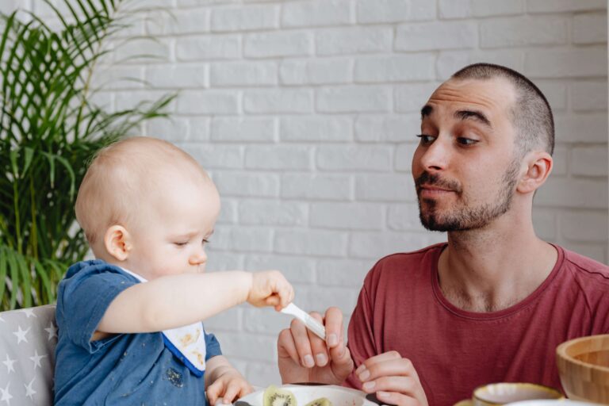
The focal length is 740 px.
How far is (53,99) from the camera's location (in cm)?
239

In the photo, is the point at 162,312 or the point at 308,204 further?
the point at 308,204

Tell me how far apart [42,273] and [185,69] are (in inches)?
37.9

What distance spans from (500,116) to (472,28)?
999 millimetres

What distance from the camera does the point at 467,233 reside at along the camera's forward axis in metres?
1.43

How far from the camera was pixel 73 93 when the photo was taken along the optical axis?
2453 millimetres

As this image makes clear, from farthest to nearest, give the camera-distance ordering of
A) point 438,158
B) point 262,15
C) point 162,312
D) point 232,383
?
point 262,15 → point 438,158 → point 232,383 → point 162,312

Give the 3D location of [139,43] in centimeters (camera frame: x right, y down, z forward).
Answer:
(-63, -61, 284)

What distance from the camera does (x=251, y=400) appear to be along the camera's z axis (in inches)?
35.9

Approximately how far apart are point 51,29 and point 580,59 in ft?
6.60

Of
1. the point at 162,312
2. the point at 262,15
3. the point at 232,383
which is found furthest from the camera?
the point at 262,15

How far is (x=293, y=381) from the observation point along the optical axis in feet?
4.20

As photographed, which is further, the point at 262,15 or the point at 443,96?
the point at 262,15

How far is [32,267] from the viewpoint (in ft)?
8.15

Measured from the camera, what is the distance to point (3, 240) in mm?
2467

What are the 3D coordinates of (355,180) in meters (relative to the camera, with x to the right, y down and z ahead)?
(0.17, -0.08, 2.49)

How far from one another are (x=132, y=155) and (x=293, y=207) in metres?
1.50

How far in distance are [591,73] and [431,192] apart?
1048 millimetres

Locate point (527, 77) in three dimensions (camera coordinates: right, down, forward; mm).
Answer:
(675, -380, 2232)

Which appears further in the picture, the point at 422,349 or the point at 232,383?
the point at 422,349

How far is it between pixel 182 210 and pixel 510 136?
67 centimetres

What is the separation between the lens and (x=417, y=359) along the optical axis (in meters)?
1.41

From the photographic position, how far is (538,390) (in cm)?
71
